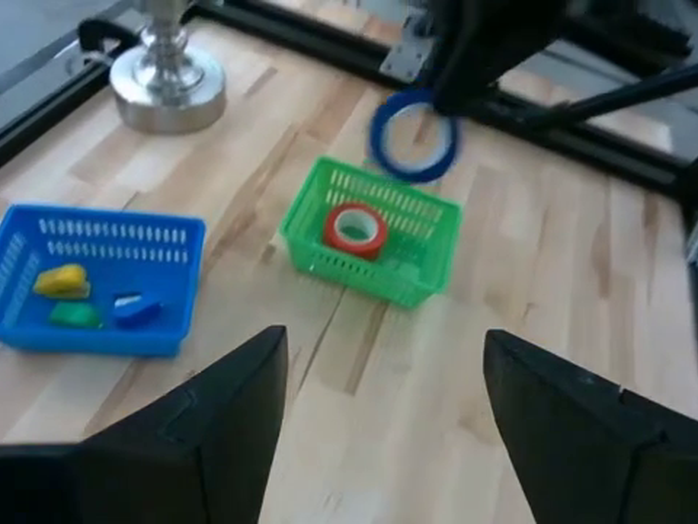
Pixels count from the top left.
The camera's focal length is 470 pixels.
I'm teleoperating. How do I nudge the gripper in its own frame to get to the blue tape roll located at (422, 173)? A rough figure will do. Right: 4 cm, then up: 0 cm, then forward: 24 cm
The gripper must shift which way to line up with the green basket located at (422, 255), left or right? Right
How far should I advance the hand so its fingertips are level with the green basket located at (422, 255)? A rough figure will do. 41 cm
